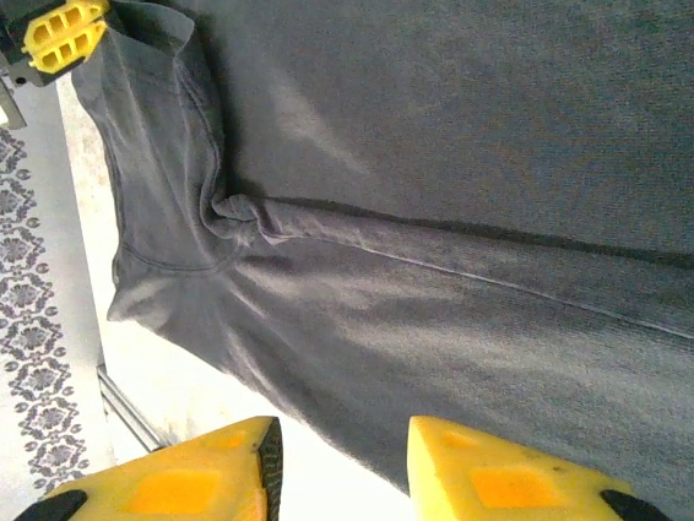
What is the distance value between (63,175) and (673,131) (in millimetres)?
657

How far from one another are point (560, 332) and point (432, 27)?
0.113 m

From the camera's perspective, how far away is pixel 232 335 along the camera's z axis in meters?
0.335

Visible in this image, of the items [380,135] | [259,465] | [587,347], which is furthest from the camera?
[380,135]

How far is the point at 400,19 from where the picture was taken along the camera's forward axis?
0.581 feet

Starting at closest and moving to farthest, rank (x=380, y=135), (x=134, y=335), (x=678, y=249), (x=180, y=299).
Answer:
(x=678, y=249) < (x=380, y=135) < (x=180, y=299) < (x=134, y=335)

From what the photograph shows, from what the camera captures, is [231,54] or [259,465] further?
[231,54]

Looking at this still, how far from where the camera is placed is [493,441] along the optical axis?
7.9 cm

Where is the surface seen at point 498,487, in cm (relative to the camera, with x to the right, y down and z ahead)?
(2.2, 3.4, 7.1)

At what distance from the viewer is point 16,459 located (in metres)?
0.625

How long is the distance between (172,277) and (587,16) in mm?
343

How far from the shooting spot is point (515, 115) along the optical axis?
0.502 feet

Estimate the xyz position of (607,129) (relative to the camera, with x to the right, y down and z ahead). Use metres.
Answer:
(0.073, -0.037, 0.134)

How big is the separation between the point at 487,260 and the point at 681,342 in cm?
6.2

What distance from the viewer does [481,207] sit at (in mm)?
169

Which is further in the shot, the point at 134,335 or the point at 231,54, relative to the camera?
the point at 134,335

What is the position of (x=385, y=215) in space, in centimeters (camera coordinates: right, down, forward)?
(1.6, -1.9, 20.3)

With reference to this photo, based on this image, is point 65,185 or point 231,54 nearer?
point 231,54

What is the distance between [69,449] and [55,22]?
60.1cm

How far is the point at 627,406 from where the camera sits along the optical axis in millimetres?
146

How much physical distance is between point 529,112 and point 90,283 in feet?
2.121

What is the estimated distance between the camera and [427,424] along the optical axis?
0.277 feet

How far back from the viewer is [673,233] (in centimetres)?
12.8
